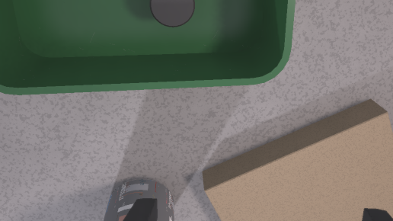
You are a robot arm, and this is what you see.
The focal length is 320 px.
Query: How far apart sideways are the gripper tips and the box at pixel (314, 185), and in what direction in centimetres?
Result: 7.2 cm right
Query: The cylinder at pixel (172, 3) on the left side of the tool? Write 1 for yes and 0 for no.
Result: 1
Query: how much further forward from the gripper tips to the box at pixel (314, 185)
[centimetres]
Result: 19.1 cm
